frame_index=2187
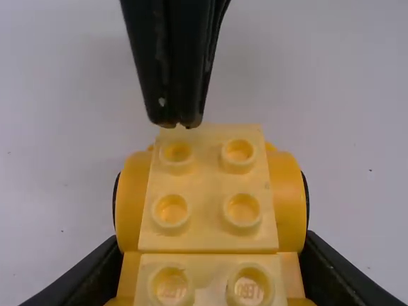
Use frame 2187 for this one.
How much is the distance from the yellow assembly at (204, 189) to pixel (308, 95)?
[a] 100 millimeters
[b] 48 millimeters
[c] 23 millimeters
[a]

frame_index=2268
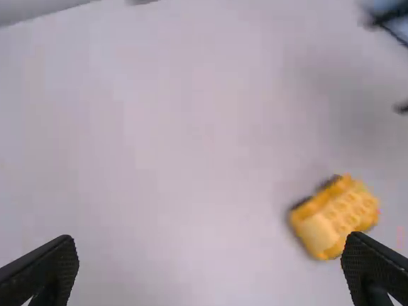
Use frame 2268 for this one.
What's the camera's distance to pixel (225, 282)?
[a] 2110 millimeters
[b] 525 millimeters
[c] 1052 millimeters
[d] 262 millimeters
[d]

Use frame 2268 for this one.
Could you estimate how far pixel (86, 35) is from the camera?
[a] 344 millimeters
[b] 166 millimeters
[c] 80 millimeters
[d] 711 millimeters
[a]

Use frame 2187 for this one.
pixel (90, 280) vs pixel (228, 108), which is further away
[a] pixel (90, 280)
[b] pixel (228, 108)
[b]

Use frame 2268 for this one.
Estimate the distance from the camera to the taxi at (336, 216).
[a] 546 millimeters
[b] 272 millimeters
[b]

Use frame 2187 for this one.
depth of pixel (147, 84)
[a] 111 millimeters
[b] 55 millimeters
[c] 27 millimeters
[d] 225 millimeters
[b]

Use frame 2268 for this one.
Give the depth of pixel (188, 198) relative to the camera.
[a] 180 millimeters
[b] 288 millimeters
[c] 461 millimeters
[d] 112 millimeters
[b]

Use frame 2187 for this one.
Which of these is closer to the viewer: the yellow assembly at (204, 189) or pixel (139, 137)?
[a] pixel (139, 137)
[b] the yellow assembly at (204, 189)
[b]

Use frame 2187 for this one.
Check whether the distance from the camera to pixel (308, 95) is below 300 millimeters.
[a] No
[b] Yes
[b]

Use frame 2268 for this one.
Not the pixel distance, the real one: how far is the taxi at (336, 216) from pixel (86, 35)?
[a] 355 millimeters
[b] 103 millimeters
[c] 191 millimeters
[a]

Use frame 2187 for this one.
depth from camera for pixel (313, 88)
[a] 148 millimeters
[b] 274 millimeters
[a]

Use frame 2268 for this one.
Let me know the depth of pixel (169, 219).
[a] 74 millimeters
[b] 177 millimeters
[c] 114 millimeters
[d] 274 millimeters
[d]

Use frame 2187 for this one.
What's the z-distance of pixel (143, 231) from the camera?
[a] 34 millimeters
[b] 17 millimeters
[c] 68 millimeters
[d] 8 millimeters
[c]

